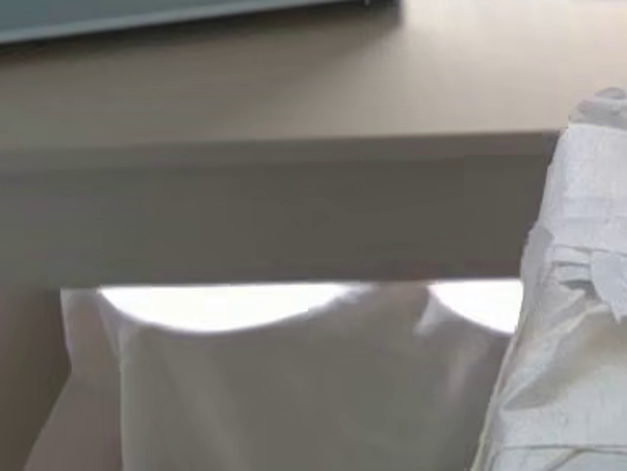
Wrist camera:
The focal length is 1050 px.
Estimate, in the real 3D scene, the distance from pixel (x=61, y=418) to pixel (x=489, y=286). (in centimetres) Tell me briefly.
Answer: Looks like 50.1 centimeters.
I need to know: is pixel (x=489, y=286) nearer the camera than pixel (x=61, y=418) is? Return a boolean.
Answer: True
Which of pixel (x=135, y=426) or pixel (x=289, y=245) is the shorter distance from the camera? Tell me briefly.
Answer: Pixel (x=289, y=245), it seems.
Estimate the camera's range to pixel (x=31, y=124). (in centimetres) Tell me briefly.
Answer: Around 53.8 centimeters.
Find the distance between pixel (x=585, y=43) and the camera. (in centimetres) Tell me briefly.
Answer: Roughly 50.3 centimeters.
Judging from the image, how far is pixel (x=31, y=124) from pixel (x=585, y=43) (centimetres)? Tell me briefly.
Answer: About 26.4 centimeters, straight-line.
